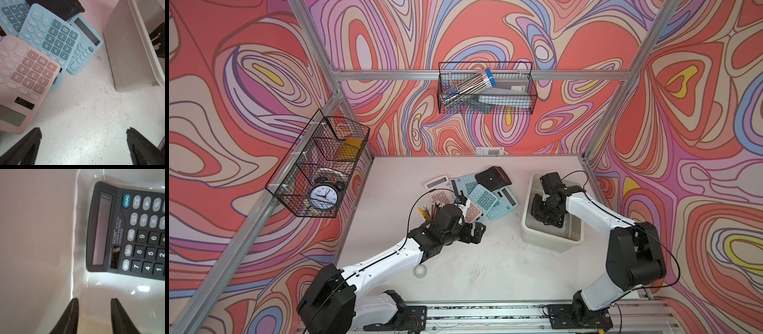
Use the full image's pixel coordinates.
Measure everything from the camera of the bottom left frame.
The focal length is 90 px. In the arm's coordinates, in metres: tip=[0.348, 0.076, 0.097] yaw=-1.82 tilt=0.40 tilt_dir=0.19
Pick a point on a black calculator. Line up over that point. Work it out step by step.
Black calculator: pixel (140, 231)
Spot straight below the gripper: (105, 274)
Offset right in the picture ≈ 0.054 m
Offset up in the picture ≈ 0.073 m
Picture right, in the arm's axes = (cos(yaw), sin(yaw)) = (cos(-1.82), sin(-1.82)) = (-0.247, -0.969)
Picture up, in the arm's axes = (-sin(yaw), cos(yaw)) = (0.969, -0.247)
Move = offset right × picture right + offset up × picture up = 0.054 × (-0.247, -0.969) + 0.073 × (0.969, -0.247) = (0.057, -0.070) m
New position = tip + move = (0.348, 0.076) + (0.057, -0.070) = (0.405, 0.006) m
Distance to move = √(0.057² + (-0.070)²) = 0.090 m
Lined up to begin with (within 0.02 m)? 0.090 ≥ 0.02, so no
